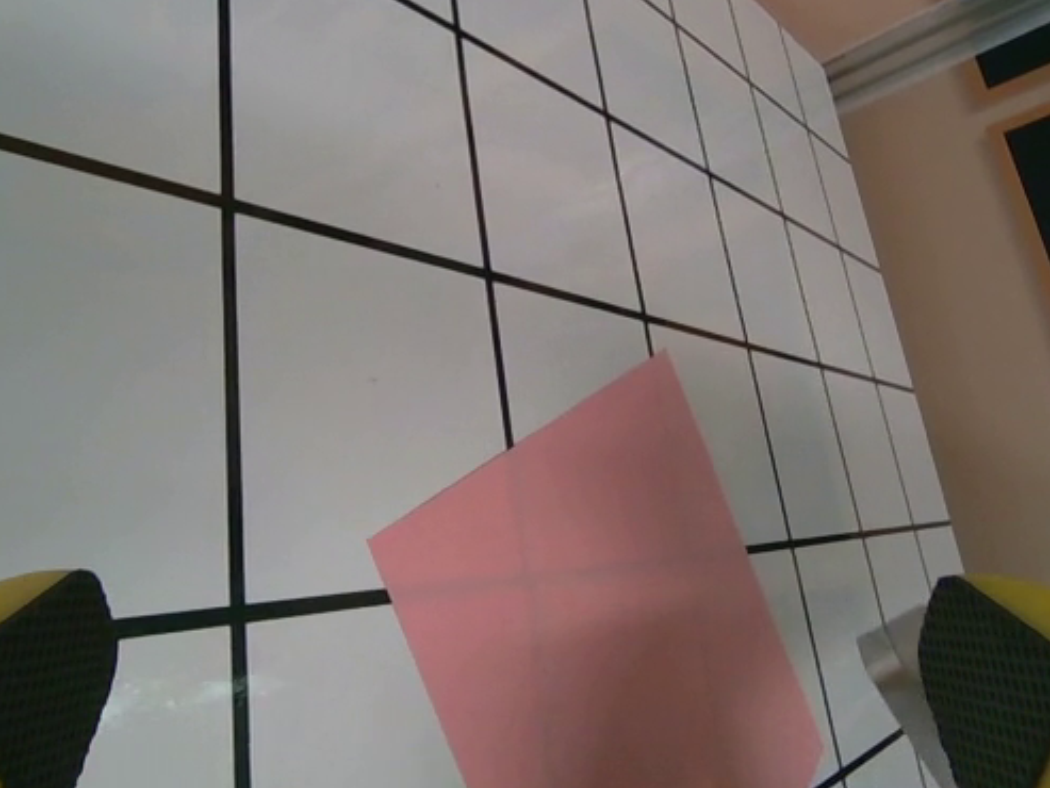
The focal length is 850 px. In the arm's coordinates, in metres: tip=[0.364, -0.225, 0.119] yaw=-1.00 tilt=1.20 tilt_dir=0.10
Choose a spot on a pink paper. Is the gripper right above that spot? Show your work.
Pink paper: pixel (586, 620)
Where the gripper would land: (72, 674)
Gap right in the image ~ 0.160 m
Gap up in the image ~ 0.029 m
Image right, in the arm's axes = (cos(yaw), sin(yaw)) = (cos(-1.00), sin(-1.00)) = (0.540, -0.841)
Image up, in the arm's axes = (-sin(yaw), cos(yaw)) = (0.841, 0.540)
Move = gap right * image right + gap up * image up = 0.160 * (0.540, -0.841) + 0.029 * (0.841, 0.540) = (0.111, -0.119) m
New position = tip + move = (0.364, -0.225) + (0.111, -0.119) = (0.475, -0.344) m
Distance to move = sqrt(0.111**2 + (-0.119)**2) = 0.163 m
Lined up (within 0.02 m)? 0.163 >= 0.02, so no
